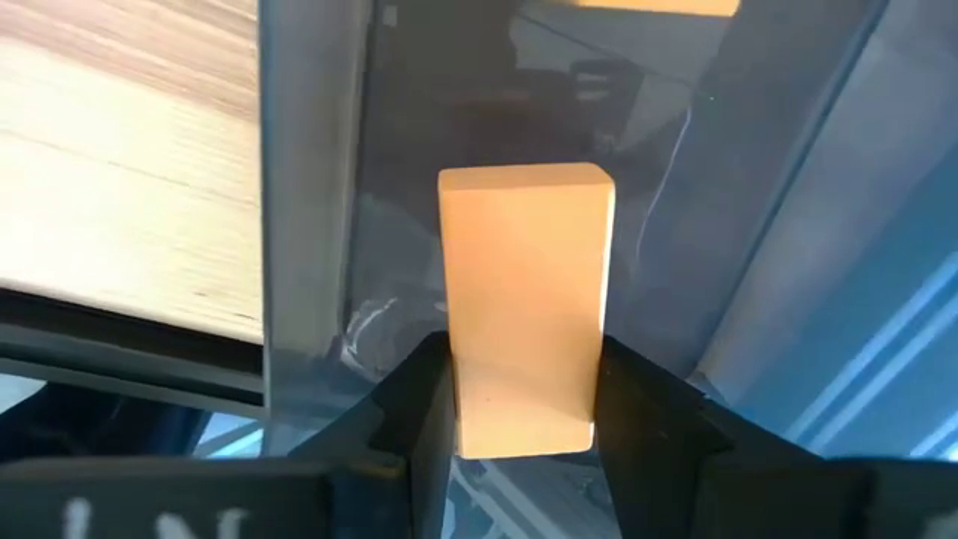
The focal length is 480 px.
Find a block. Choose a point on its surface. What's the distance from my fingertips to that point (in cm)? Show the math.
Where the fingertips would meet: pixel (524, 351), depth ≈ 10.9 cm
Block: pixel (526, 300), depth ≈ 9.0 cm
Ahead = object depth - fingertip depth = 9.0 - 10.9 = -1.9 cm
Right of the fingertips ≈ -0.2 cm
Down from the fingertips ≈ -1.3 cm
Distance = sqrt(ahead^2 + right^2 + down^2) = sqrt((-1.9)^2 + (-0.2)^2 + (-1.3)^2) = 2.3 cm
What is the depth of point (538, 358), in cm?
9.5
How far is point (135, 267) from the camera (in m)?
0.147
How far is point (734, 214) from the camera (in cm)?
14.3
